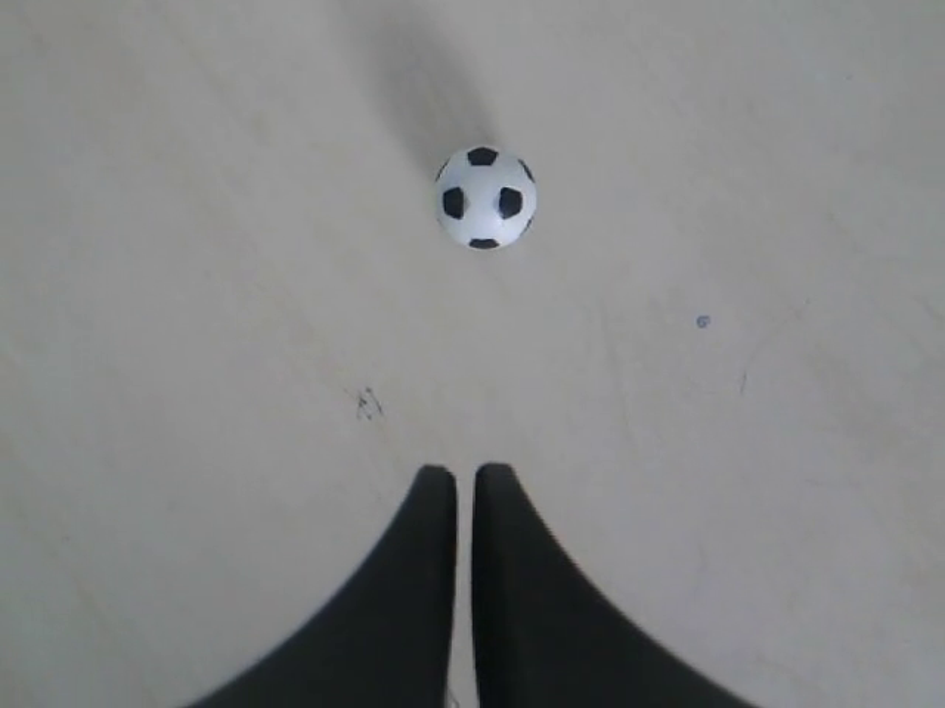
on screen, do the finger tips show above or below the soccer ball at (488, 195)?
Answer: below
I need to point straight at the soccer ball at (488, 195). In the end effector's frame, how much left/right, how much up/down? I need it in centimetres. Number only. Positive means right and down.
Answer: [0.7, -2.9]
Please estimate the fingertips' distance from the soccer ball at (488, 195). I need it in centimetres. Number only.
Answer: 13.1
